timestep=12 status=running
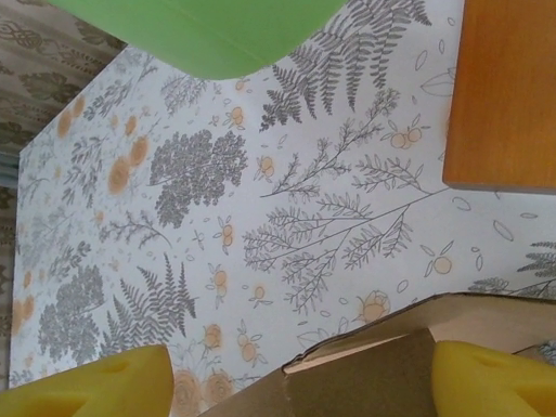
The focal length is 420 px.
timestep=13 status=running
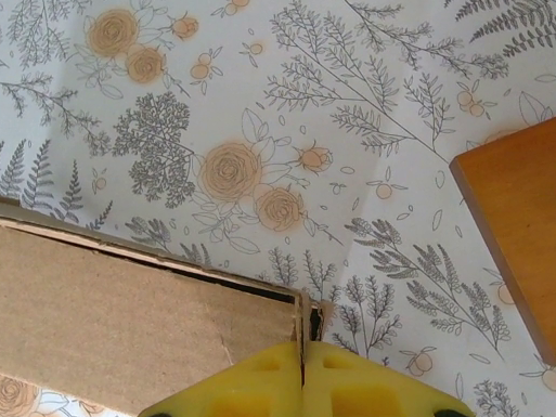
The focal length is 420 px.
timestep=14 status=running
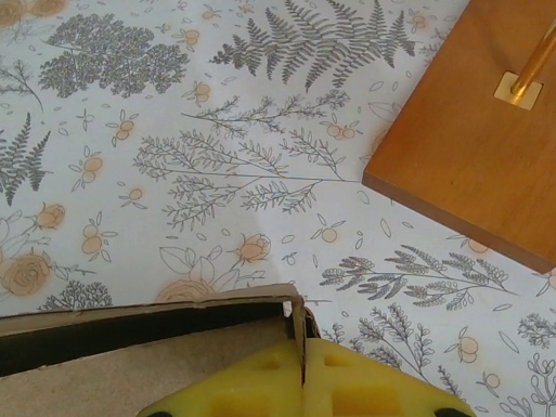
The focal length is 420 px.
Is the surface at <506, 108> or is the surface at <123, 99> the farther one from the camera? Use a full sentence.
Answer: Comparing how far the surface at <506, 108> and the surface at <123, 99> are from the camera, the farther is the surface at <123, 99>.
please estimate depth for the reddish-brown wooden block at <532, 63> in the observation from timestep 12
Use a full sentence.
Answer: Looking through the camera, the reddish-brown wooden block at <532, 63> in the observation from timestep 12 is about 19.0 cm away.
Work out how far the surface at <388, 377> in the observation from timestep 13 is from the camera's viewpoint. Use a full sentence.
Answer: The surface at <388, 377> in the observation from timestep 13 sits 7.2 cm from the camera.
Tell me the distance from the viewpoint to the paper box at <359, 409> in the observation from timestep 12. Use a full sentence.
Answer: In camera coordinates, the paper box at <359, 409> in the observation from timestep 12 has a depth of 10.3 cm.
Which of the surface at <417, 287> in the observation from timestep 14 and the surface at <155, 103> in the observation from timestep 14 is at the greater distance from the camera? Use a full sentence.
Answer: Of the surface at <417, 287> in the observation from timestep 14 and the surface at <155, 103> in the observation from timestep 14, the camera is farther from the surface at <155, 103> in the observation from timestep 14.
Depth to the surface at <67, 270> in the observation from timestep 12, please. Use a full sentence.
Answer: The surface at <67, 270> in the observation from timestep 12 is at a depth of 49.9 cm.
